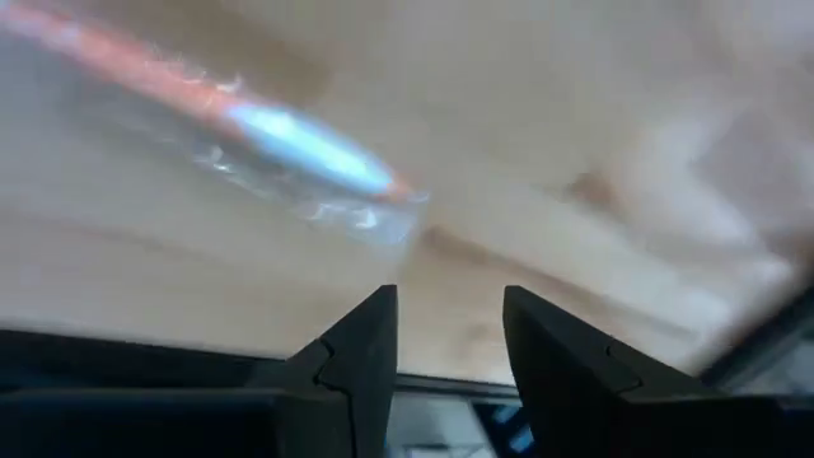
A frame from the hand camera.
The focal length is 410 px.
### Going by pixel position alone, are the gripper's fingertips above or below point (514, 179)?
Below.

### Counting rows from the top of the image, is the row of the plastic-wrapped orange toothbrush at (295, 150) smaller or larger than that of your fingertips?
Smaller.

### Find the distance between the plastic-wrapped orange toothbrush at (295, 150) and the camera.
15.5 centimeters.

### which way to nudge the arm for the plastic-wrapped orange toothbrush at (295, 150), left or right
Left.

